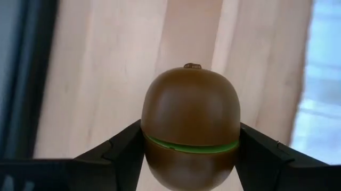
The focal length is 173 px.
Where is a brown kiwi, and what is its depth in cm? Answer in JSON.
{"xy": [190, 127], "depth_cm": 7.0}
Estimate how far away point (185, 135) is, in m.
0.070
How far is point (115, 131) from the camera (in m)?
0.148
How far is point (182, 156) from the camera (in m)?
0.071
